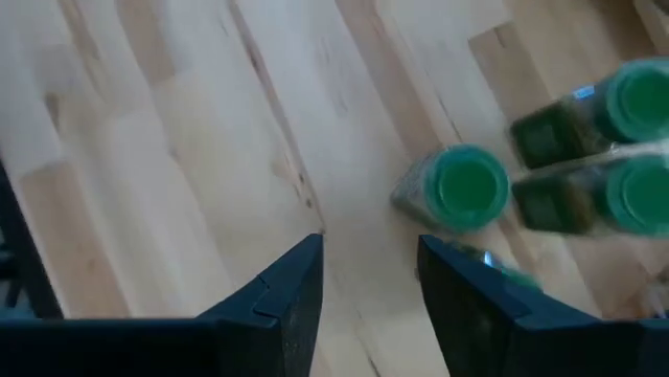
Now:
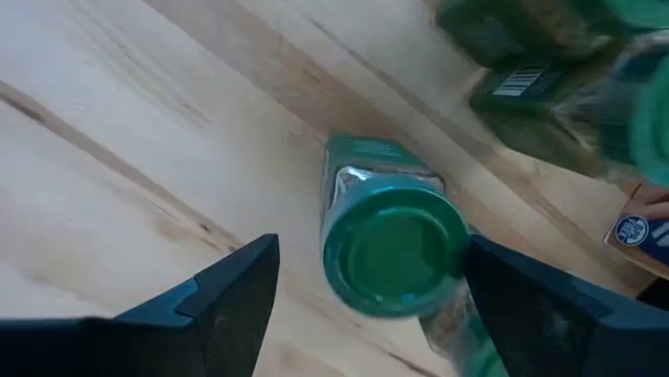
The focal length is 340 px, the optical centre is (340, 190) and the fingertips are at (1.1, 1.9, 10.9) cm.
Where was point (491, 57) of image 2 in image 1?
[538, 158]
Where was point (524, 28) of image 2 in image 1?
[564, 137]
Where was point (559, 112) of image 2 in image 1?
[571, 183]
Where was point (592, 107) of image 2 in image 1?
[588, 181]
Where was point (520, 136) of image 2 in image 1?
[541, 210]
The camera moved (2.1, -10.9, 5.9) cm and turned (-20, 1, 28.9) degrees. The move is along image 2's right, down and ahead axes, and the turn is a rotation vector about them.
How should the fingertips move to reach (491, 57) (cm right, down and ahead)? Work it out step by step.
Match in image 1: (538, 158)
Lens distortion: small
With the camera's turn undone = (538, 158) rotated by (20, -1, -28.9) degrees = (483, -75)
Parallax in y = -75 − 57 = -132 px
Pixels from centre = -75 − 190 = -265 px
Depth = (focal length × move down − pixels from centre × move ahead) / parallax = (340 × (-10.9) − (-265) × 5.9) / (-132) = (-3706 − (-1563.5)) / (-132) = -2142.5 / (-132) = 16.2 cm
Right of the camera = (x − centre x) × depth / focal length = (491 − 340) × 16.2 / 340 = 7.2 cm
Down from the camera = (y − centre y) × depth / focal length = (57 − 190) × 16.2 / 340 = -6.3 cm
Offset = (right, down, depth) − fingertips = (7.2, -6.3, 16.2) − (1.1, 1.9, 10.9) = (6.1, -8.2, 5.3) cm
Would the fingertips close on that exact spot? no
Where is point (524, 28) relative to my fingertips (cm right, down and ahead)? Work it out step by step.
Match in image 1: (564, 137)
Lens distortion: small
With the camera's turn undone = (564, 137) rotated by (20, -1, -28.9) degrees = (502, -118)
Parallax in y = -118 − 28 = -146 px
Pixels from centre = -118 − 190 = -308 px
Depth = (focal length × move down − pixels from centre × move ahead) / parallax = (340 × (-10.9) − (-308) × 5.9) / (-146) = (-3706 − (-1817.2)) / (-146) = -1888.8 / (-146) = 12.9 cm
Right of the camera = (x − centre x) × depth / focal length = (524 − 340) × 12.9 / 340 = 7.0 cm
Down from the camera = (y − centre y) × depth / focal length = (28 − 190) × 12.9 / 340 = -6.1 cm
Offset = (right, down, depth) − fingertips = (7.0, -6.1, 12.9) − (1.1, 1.9, 10.9) = (5.9, -8.0, 2.0) cm
Would the fingertips close on that exact spot? no
